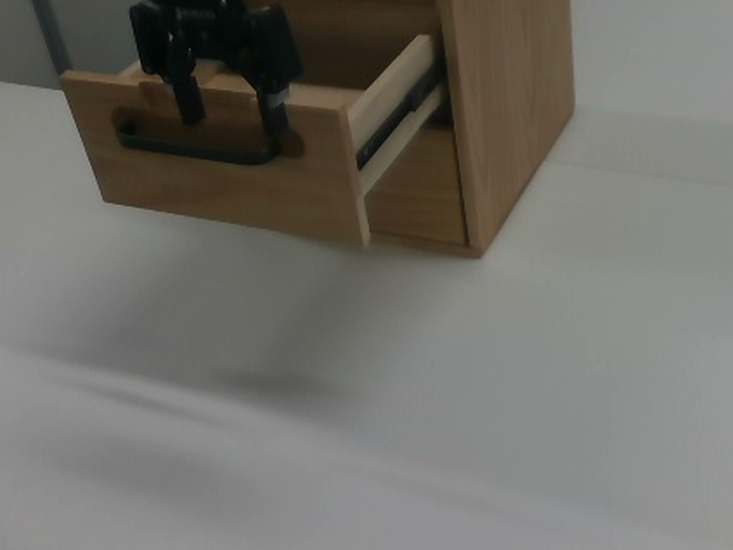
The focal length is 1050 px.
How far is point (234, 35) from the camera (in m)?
0.79
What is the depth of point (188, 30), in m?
0.81
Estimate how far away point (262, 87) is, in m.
0.80
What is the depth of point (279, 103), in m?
0.82
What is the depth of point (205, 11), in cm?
79.5
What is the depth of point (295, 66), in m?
0.80
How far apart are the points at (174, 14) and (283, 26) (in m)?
0.09
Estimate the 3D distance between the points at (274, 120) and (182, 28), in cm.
9.9
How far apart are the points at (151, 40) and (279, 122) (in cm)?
13.1
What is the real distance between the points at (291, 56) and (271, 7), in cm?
4.0
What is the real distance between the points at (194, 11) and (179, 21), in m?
0.02
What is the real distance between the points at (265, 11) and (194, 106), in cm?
13.9
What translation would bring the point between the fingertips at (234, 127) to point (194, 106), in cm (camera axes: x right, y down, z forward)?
-3.6, -1.9, 1.8
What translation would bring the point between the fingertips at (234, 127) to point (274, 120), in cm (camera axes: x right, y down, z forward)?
3.8, -0.3, -3.9
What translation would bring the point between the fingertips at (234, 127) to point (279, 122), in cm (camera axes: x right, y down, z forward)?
4.2, -0.1, -4.0
